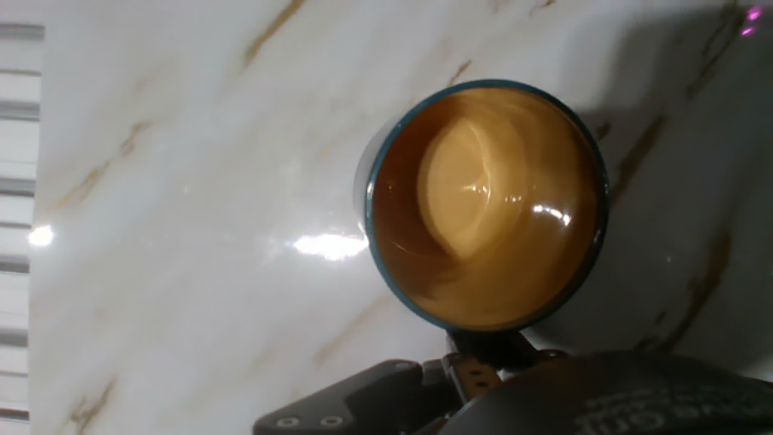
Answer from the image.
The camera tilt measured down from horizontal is 86°.
